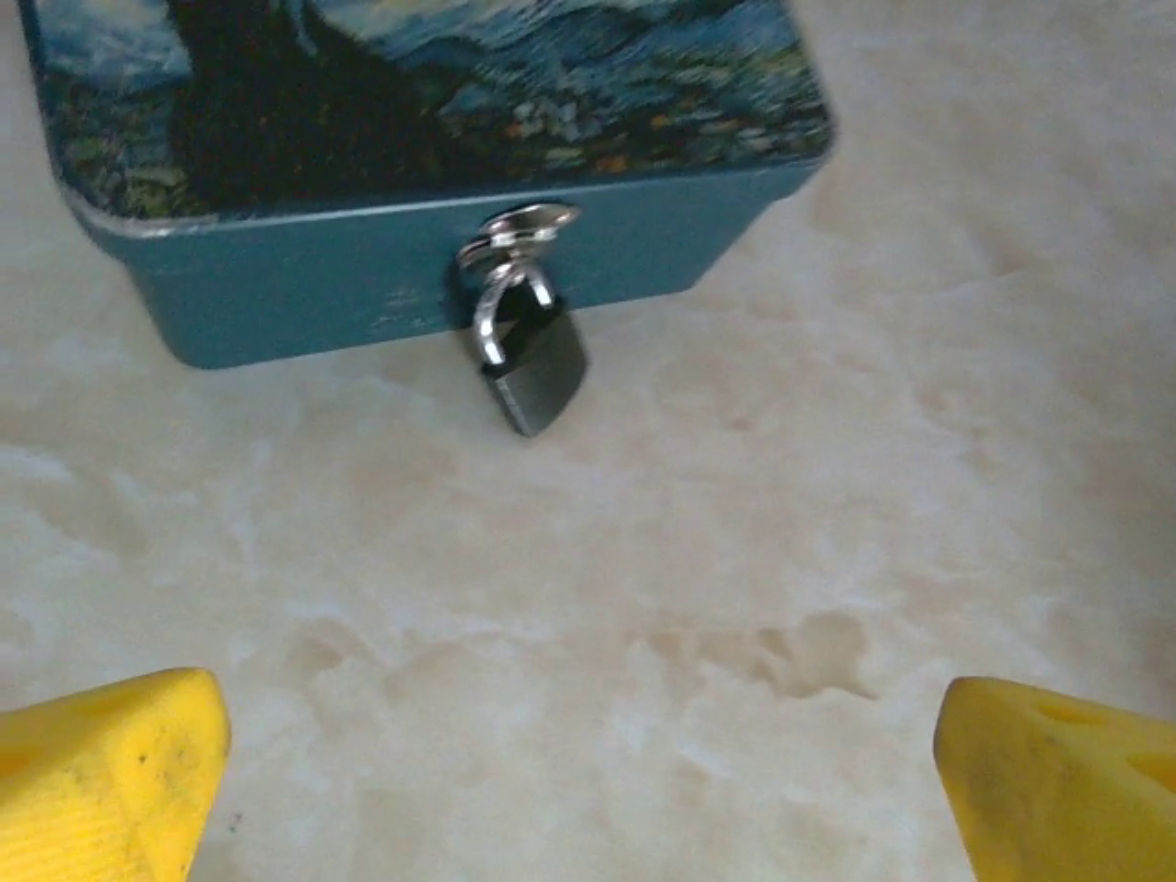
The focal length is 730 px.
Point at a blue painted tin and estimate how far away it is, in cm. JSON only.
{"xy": [287, 164], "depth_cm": 13.6}
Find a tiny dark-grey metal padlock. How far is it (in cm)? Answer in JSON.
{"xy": [533, 366], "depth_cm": 19.4}
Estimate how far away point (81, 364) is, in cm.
18.4
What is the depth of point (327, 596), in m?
0.187
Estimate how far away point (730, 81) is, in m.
0.177
